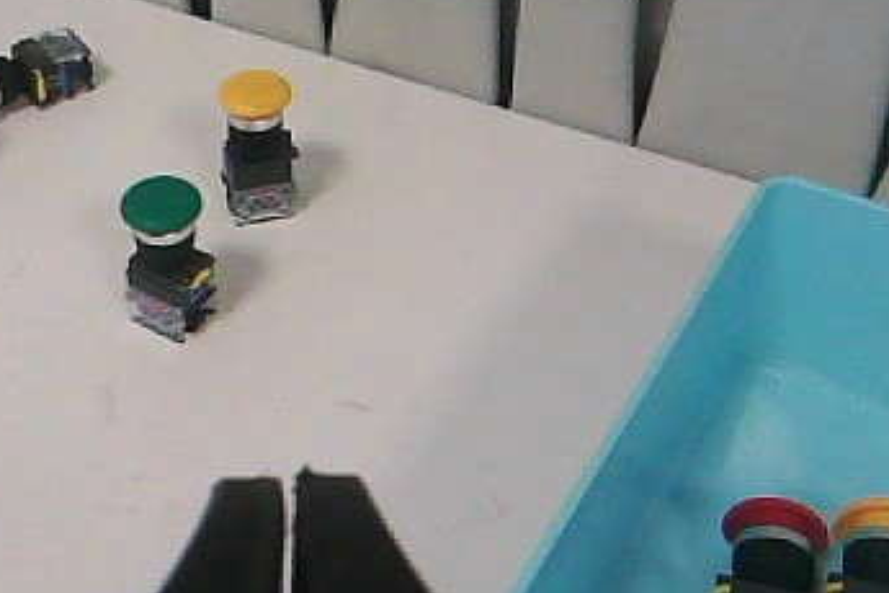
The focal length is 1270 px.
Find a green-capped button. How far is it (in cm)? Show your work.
Pixel: (163, 202)
Edges: (122, 206), (199, 206)
Size in the image = 199 - 122 = 77 px
True size ≈ 3.6 cm
Depth = focal length × true size / size in the image = 1270 × 3.6 / 77 = 59.4 cm
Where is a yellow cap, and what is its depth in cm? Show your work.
Pixel: (253, 96)
Edges: (220, 95), (292, 95)
Size in the image = 292 - 220 = 72 px
True size ≈ 3.8 cm
Depth = focal length × true size / size in the image = 1270 × 3.8 / 72 = 67.0 cm
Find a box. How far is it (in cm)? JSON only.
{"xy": [867, 349], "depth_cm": 56.2}
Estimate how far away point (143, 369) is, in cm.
61.9
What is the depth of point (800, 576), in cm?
47.0
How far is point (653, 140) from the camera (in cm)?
73.2
